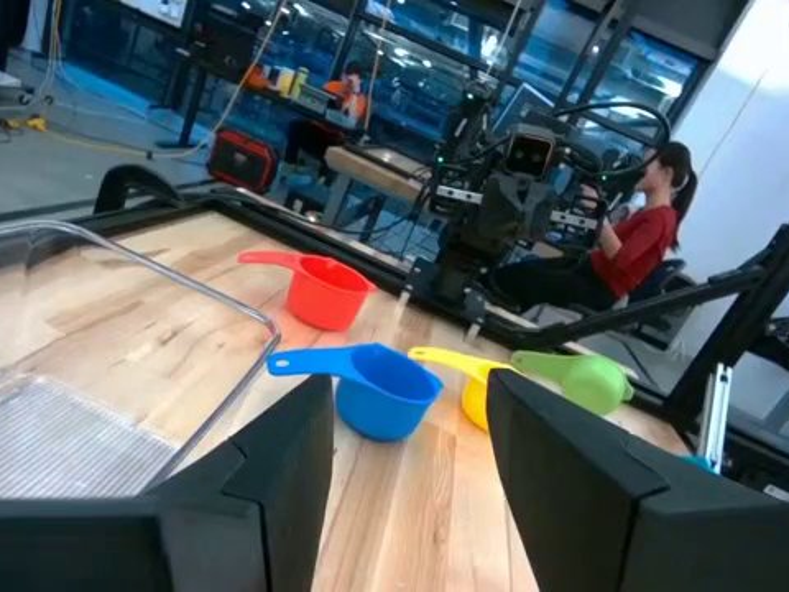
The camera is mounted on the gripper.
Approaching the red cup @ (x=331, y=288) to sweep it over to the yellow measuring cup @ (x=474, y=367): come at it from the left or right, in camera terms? left
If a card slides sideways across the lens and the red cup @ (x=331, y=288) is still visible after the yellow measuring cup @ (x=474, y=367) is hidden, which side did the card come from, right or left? right
